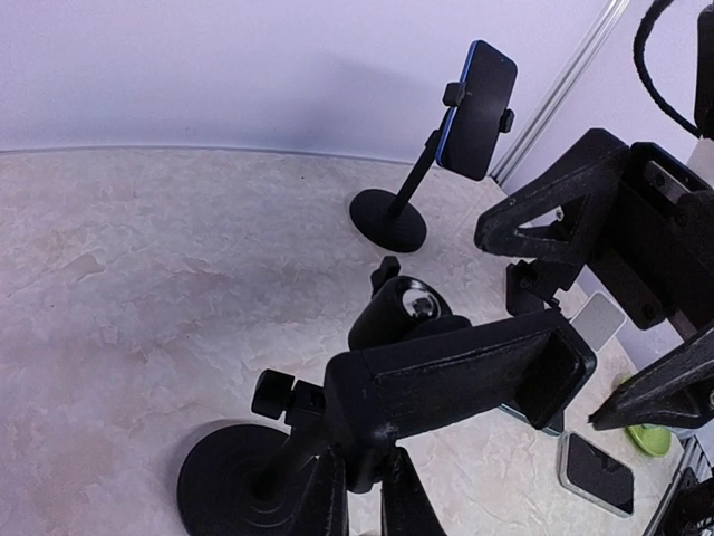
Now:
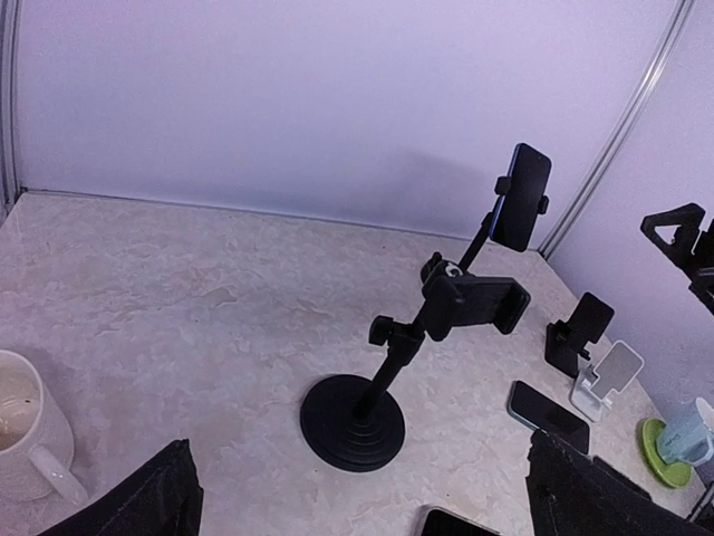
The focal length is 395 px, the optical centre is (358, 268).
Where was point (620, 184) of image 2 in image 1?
[587, 105]
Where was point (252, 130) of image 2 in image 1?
[128, 44]
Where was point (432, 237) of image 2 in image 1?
[364, 161]
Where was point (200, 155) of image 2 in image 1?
[67, 86]
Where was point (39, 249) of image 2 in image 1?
out of view
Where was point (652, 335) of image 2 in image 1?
hidden
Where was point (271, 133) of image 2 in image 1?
[152, 46]
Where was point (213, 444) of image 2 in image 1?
[77, 483]
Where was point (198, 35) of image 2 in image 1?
out of view
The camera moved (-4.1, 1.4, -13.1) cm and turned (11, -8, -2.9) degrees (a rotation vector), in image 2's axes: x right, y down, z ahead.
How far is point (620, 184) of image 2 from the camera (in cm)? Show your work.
Match in image 1: (587, 105)
Lens distortion: too large to triangulate
Depth ~ 80.1 cm
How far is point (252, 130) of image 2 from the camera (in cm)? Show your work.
Match in image 1: (128, 44)
Lens distortion: too large to triangulate
Depth ~ 56.1 cm
